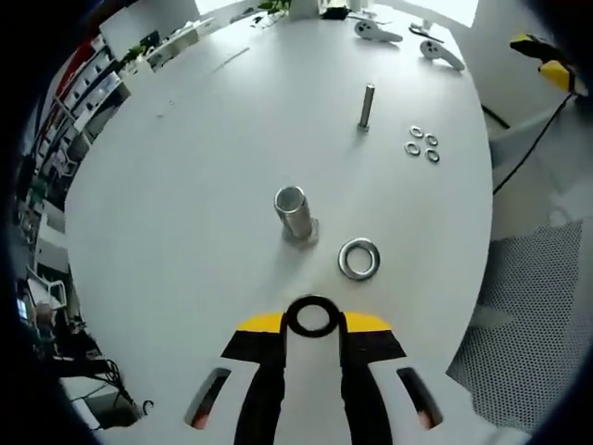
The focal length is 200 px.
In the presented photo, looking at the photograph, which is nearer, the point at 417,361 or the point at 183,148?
the point at 417,361

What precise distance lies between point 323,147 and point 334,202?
6.6 cm

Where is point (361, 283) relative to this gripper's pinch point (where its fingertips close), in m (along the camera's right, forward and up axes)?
(0.046, 0.031, 0.003)

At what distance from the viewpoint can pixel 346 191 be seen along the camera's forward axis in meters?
0.18

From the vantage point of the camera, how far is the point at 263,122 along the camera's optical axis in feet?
0.72

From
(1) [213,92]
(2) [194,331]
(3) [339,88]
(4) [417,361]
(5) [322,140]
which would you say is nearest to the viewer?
(4) [417,361]

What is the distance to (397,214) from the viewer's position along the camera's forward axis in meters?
0.17

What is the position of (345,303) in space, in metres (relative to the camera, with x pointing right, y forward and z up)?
(0.029, 0.151, -0.064)

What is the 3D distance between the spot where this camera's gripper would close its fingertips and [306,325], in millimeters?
40

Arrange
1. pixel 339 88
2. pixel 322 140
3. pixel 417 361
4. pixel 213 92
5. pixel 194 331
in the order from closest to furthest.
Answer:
pixel 417 361
pixel 194 331
pixel 322 140
pixel 339 88
pixel 213 92

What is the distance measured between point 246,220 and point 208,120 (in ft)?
0.62

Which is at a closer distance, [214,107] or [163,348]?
[163,348]

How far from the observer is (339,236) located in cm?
16.9

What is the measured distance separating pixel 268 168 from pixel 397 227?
142 mm

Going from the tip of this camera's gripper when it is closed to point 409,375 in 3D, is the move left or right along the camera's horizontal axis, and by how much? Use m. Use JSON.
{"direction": "right", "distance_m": 0.038}

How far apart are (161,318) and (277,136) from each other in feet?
0.82

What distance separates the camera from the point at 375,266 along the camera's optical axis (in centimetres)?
15.8

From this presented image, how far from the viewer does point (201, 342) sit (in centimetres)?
14.6

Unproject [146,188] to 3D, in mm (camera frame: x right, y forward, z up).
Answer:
(-238, 209, 55)

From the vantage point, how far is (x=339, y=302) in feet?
0.50

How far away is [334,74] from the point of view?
0.25 m

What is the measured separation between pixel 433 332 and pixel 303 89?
340mm

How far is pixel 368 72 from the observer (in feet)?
0.83

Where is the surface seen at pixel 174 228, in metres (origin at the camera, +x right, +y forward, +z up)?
(-0.153, 0.184, -0.003)

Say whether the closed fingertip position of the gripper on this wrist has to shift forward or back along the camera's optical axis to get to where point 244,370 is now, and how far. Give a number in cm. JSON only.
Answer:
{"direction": "back", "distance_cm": 7.0}

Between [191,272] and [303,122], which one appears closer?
[191,272]

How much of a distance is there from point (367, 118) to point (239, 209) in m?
0.17
